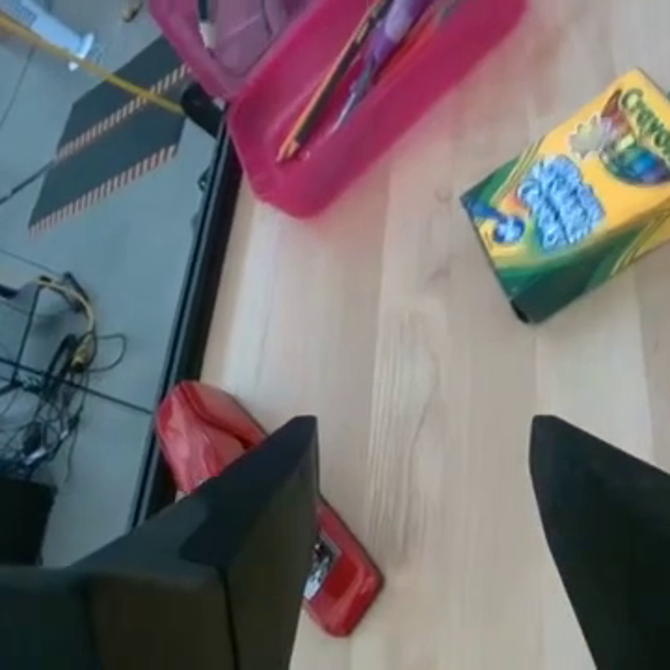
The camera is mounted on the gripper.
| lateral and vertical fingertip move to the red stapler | 2.2 cm to the left; 14.1 cm down |
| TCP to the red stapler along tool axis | 12.2 cm |
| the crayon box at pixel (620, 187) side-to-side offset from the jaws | 9.0 cm to the right |
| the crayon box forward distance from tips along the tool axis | 15.4 cm |
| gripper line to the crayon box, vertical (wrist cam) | 3.1 cm up |
